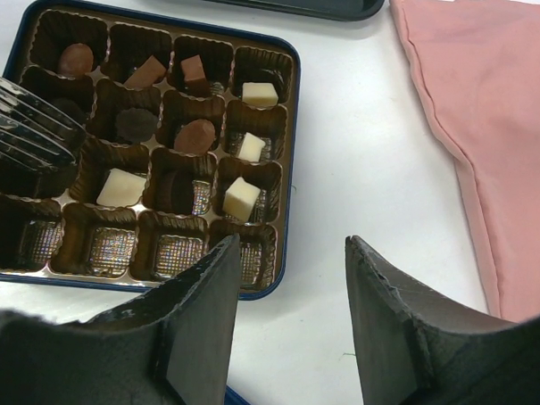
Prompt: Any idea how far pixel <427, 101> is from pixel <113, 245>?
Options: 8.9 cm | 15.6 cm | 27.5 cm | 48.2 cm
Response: 27.5 cm

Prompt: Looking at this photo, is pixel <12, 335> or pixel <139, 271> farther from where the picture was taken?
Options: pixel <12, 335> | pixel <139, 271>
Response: pixel <139, 271>

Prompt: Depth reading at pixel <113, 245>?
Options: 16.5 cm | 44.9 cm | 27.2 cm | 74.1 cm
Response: 27.2 cm

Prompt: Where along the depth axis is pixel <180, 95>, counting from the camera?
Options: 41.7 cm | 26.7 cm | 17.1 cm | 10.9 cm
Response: 26.7 cm

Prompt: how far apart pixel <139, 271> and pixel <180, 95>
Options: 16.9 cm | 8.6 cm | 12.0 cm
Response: 12.0 cm

